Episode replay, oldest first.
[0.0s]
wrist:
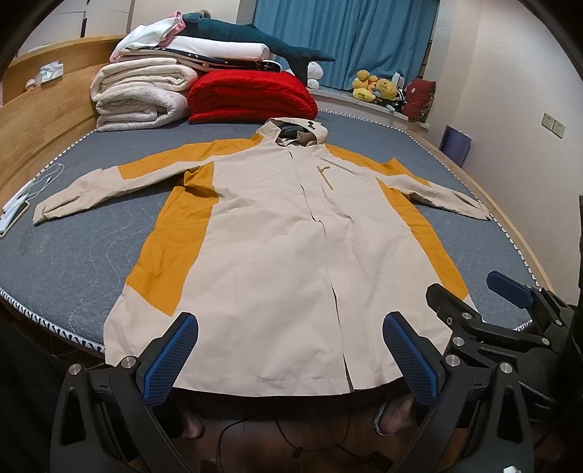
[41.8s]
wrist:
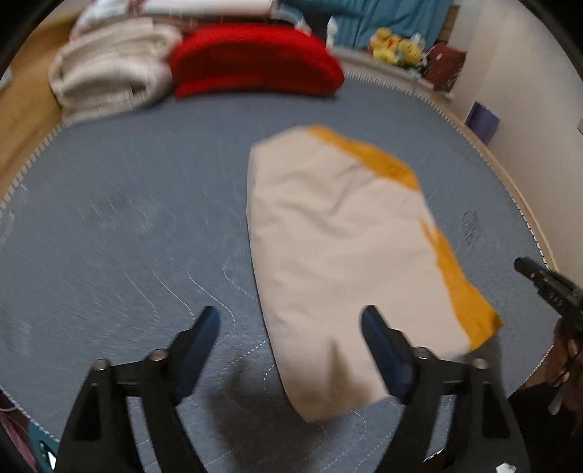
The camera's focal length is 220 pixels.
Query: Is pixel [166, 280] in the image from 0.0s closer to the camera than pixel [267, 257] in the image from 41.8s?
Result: no
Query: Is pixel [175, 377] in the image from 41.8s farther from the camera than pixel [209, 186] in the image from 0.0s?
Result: no
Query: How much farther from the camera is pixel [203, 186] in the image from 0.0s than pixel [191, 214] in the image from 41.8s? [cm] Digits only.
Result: 15.9
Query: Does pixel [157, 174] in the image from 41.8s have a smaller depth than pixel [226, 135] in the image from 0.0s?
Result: yes
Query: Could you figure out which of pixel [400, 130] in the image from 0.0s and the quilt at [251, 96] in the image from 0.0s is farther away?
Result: pixel [400, 130] in the image from 0.0s
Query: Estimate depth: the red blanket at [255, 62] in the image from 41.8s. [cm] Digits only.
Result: 51.1
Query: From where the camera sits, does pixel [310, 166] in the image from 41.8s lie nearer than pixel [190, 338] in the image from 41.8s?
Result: no
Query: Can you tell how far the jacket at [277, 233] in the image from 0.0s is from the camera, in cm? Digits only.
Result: 39.9
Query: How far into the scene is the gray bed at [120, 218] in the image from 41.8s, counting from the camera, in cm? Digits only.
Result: 29.2
